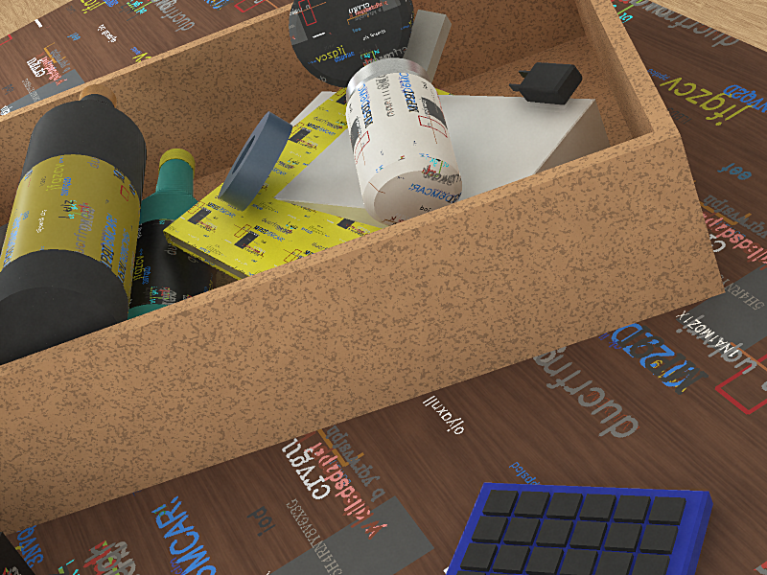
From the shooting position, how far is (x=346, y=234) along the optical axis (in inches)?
37.08

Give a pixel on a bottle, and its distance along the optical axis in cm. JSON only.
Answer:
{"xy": [72, 226], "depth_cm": 89.2}

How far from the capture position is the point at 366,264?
81.9 centimetres

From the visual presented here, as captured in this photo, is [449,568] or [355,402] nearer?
[449,568]

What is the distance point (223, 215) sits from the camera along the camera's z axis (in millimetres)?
988

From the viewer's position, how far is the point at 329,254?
2.687 feet

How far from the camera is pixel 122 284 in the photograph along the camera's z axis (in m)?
0.890

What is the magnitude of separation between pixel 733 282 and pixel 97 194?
42.4cm

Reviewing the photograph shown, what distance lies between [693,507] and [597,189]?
0.198 meters

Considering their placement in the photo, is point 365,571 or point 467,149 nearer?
point 365,571

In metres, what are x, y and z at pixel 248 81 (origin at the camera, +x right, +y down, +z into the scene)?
(-0.115, -0.175, 1.171)

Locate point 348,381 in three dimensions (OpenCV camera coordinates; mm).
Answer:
(-22, 60, 869)

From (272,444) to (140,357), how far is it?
0.355 ft

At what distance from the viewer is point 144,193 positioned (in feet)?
4.020

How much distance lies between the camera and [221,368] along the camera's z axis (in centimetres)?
85.6

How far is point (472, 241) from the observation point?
0.815 meters

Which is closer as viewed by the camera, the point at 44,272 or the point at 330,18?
the point at 44,272

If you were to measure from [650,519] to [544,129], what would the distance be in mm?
317
